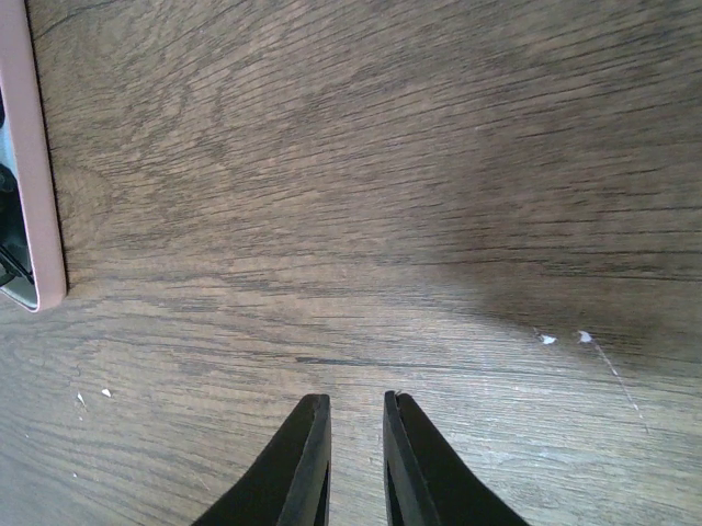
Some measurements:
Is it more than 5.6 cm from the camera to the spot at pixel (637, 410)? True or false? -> True.
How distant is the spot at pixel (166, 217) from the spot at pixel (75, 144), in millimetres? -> About 65 mm.
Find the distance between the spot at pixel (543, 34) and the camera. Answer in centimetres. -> About 8.6 cm.
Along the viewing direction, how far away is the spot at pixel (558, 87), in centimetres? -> About 8.7 cm.
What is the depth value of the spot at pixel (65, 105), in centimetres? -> About 18.5 cm.
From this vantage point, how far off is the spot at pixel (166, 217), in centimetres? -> About 16.8 cm.
